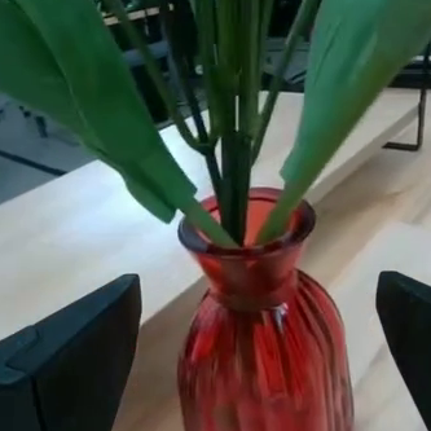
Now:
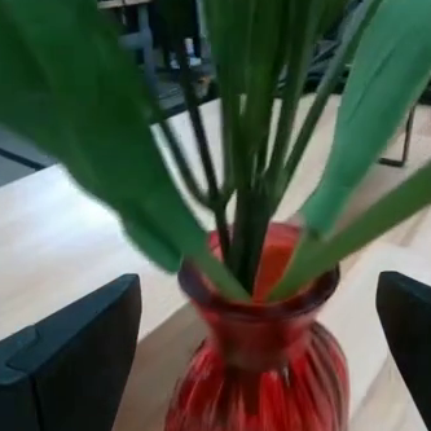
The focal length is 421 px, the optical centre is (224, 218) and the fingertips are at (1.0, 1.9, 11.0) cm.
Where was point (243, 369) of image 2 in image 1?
[239, 311]
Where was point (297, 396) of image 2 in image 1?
[287, 335]
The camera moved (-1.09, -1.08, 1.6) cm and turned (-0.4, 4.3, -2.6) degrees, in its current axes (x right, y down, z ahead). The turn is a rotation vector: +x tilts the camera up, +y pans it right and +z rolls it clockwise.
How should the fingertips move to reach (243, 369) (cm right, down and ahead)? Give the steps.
In image 1: (239, 311)
Lens distortion: small
Corrected for the turn = (239, 311) rotated by (0.4, -4.3, 2.6) degrees = (203, 308)
Disparity in y = 308 − 369 = -61 px
Pixels from centre = 308 − 218 = 90 px
Depth = (focal length × move down − pixels from centre × move ahead) ÷ disparity = (421 × (-1.08) − 90 × 1.6) ÷ (-61) = (-454.68 − 144) ÷ (-61) = -598.68 ÷ (-61) = 9.8 cm
Right of the camera = (x − centre x) × depth ÷ focal length = (243 − 224) × 9.8 ÷ 421 = 0.4 cm
Down from the camera = (y − centre y) × depth ÷ focal length = (369 − 218) × 9.8 ÷ 421 = 3.5 cm
Offset = (right, down, depth) − fingertips = (0.4, 3.5, 9.8) − (1.0, 1.9, 11.0) = (-0.6, 1.6, -1.2) cm
Between the fingers? maybe
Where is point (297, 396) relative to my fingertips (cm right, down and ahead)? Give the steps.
In image 1: (287, 335)
Lens distortion: small
Corrected for the turn = (287, 335) rotated by (0.4, -4.3, 2.6) degrees = (250, 333)
Disparity in y = 333 − 396 = -63 px
Pixels from centre = 333 − 218 = 115 px
Depth = (focal length × move down − pixels from centre × move ahead) ÷ disparity = (421 × (-1.08) − 115 × 1.6) ÷ (-63) = (-454.68 − 184) ÷ (-63) = -638.68 ÷ (-63) = 10.1 cm
Right of the camera = (x − centre x) × depth ÷ focal length = (297 − 224) × 10.1 ÷ 421 = 1.8 cm
Down from the camera = (y − centre y) × depth ÷ focal length = (396 − 218) × 10.1 ÷ 421 = 4.3 cm
Offset = (right, down, depth) − fingertips = (1.8, 4.3, 10.1) − (1.0, 1.9, 11.0) = (0.8, 2.4, -0.9) cm
Between the fingers? no
